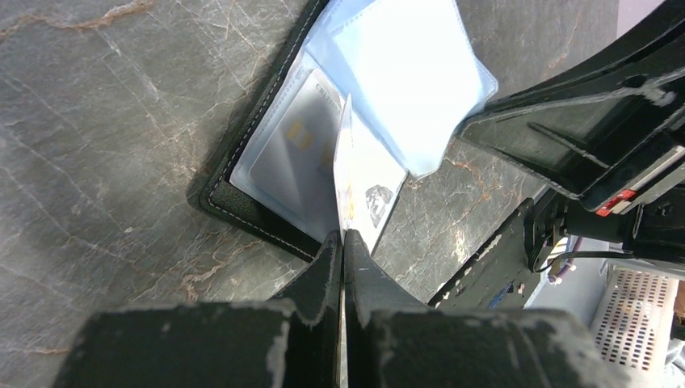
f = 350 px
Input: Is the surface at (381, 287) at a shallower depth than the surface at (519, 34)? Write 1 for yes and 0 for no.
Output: 1
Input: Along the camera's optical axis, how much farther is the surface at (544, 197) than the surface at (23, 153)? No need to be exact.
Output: The surface at (544, 197) sits deeper in the scene than the surface at (23, 153), by 0.29 metres.
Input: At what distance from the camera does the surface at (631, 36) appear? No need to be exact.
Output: The z-distance from the camera to the surface at (631, 36) is 0.18 metres.
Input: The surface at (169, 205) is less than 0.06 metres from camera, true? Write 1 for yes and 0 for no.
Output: 0
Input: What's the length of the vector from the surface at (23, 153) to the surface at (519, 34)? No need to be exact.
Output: distance from the surface at (23, 153) to the surface at (519, 34) is roughly 0.33 metres
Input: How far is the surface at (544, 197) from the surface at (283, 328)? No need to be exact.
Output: The vector from the surface at (544, 197) to the surface at (283, 328) has a length of 0.41 metres.
